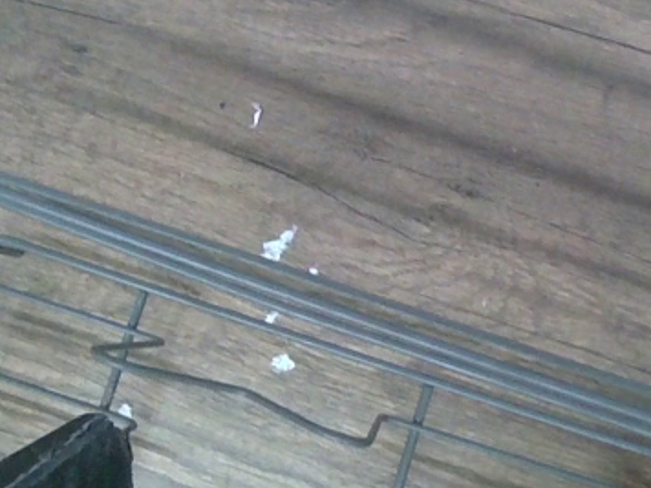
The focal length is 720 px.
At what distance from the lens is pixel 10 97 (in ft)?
1.001

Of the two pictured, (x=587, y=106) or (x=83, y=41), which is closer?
(x=587, y=106)

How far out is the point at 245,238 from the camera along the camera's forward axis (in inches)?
11.27

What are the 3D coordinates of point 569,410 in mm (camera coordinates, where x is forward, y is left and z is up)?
(262, -92, -63)

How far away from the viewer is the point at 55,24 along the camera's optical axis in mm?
304

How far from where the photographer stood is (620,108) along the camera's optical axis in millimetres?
265

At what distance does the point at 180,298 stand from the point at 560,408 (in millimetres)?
145

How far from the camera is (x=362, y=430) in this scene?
0.903 ft

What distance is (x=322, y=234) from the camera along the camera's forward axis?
0.282 m

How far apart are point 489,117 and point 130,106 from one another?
5.68 inches

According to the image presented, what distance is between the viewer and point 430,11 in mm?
279

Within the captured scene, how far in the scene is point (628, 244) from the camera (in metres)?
0.262

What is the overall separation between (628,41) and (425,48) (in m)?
0.081

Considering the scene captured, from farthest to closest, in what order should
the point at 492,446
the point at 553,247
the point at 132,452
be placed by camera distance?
1. the point at 132,452
2. the point at 553,247
3. the point at 492,446

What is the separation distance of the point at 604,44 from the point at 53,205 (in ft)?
0.751

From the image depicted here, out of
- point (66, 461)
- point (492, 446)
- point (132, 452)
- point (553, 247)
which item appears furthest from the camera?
point (132, 452)

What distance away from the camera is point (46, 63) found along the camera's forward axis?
30.4 centimetres

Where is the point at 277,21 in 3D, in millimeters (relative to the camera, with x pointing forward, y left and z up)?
(289, 19, 91)

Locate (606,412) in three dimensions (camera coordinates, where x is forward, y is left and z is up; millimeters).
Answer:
(260, -105, -63)

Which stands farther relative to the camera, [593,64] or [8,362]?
[8,362]

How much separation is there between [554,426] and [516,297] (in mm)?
50

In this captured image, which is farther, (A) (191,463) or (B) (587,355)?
(A) (191,463)

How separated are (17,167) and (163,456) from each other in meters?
0.130
